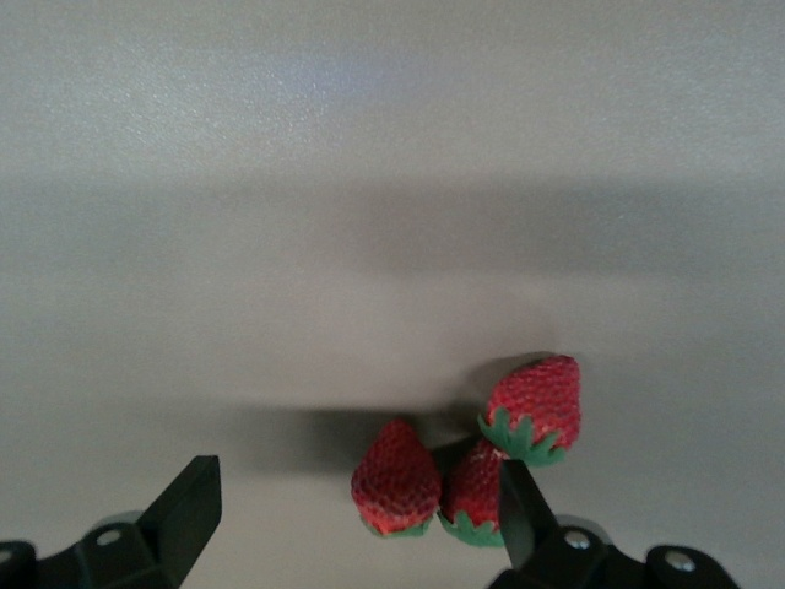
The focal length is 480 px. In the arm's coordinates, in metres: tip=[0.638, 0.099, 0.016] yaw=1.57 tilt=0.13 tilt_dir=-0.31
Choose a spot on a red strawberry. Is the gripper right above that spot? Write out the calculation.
Red strawberry: at (396, 481)
Spot straight below the gripper: (365, 463)
Error right in the image: about 0.011 m
Error up in the image: about -0.003 m
Image right, in the arm's axes = (cos(yaw), sin(yaw)) = (cos(1.57), sin(1.57)) = (0.001, 1.000)
Image up, in the arm's axes = (-sin(yaw), cos(yaw)) = (-1.000, 0.001)
Move = error right * image right + error up * image up = 0.011 * (0.001, 1.000) + (-0.003) * (-1.000, 0.001) = (0.003, 0.011) m
New position = tip + move = (0.638, 0.099) + (0.003, 0.011) = (0.641, 0.110) m
Distance to move = sqrt(0.003^2 + 0.011^2) = 0.011 m
Lined up (within 0.02 m)? 0.011 < 0.02, so yes
